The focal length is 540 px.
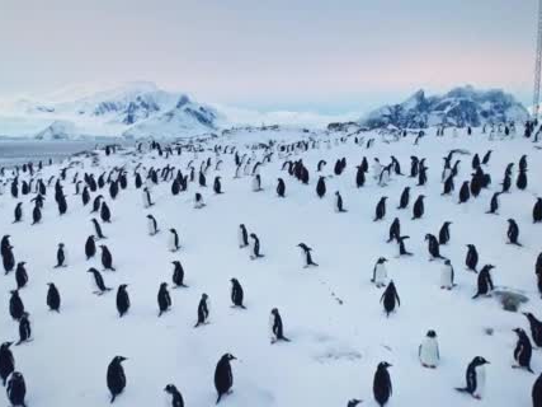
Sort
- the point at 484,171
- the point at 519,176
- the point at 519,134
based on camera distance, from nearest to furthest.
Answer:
the point at 519,176 → the point at 484,171 → the point at 519,134

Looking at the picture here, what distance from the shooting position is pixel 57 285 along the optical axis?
51.3ft

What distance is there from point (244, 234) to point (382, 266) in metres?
4.85

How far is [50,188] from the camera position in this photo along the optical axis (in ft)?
97.4

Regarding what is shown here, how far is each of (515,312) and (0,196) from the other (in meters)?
24.7

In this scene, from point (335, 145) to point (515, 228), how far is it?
23776 millimetres

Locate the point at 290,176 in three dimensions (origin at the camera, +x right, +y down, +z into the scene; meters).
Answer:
(0.87, -1.25, 24.87)

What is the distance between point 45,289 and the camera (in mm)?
15476

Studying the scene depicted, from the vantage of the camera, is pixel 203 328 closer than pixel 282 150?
Yes

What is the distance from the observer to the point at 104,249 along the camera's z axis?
626 inches

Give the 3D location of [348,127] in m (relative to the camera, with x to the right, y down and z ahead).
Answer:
(10.56, -10.31, 74.16)

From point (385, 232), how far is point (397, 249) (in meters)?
1.51

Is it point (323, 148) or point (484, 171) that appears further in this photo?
point (323, 148)

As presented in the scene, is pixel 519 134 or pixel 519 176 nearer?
pixel 519 176

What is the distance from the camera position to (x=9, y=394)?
1018 centimetres

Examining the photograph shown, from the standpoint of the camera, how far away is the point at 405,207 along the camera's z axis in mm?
19437

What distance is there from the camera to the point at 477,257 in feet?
48.1

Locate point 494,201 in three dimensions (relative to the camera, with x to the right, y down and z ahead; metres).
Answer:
(7.26, -0.06, 17.78)

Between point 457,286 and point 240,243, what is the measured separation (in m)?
6.75

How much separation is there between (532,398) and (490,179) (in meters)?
12.9

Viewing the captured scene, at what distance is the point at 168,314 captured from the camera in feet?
43.8

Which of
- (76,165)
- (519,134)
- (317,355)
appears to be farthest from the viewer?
(76,165)

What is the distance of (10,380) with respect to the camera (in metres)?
10.1
